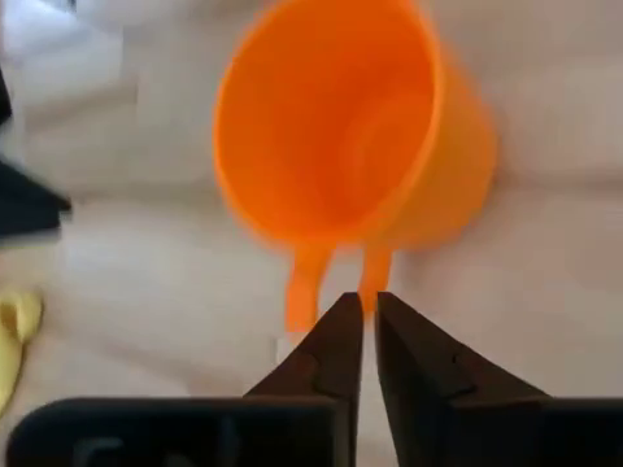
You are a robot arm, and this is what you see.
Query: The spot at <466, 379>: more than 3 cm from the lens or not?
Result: yes
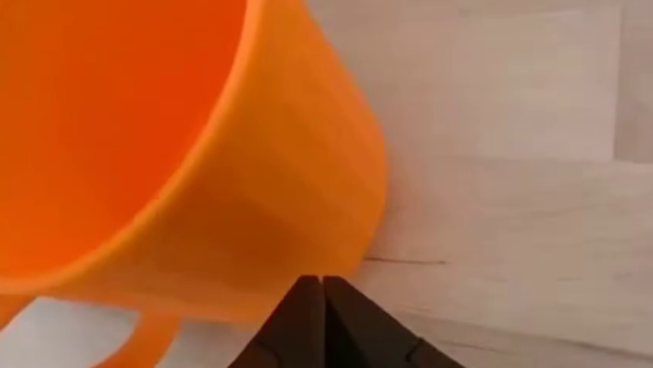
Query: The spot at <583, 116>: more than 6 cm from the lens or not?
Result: yes
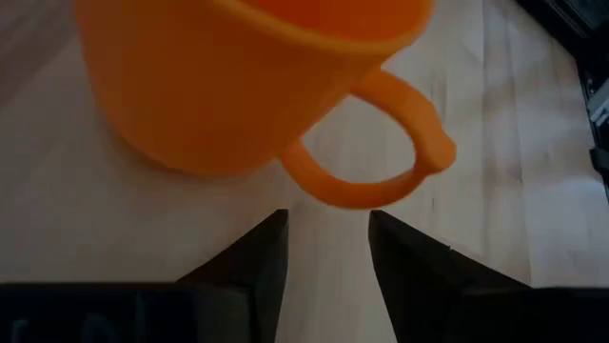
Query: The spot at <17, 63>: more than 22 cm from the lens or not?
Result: no
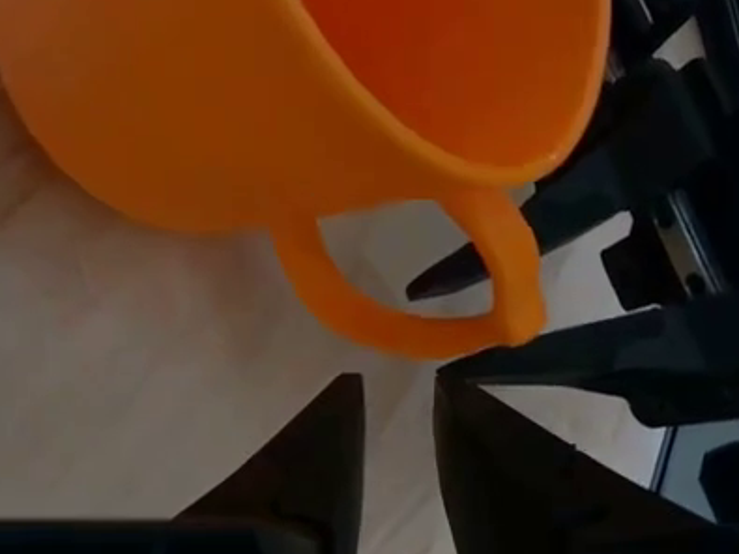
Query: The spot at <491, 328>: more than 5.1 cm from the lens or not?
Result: yes
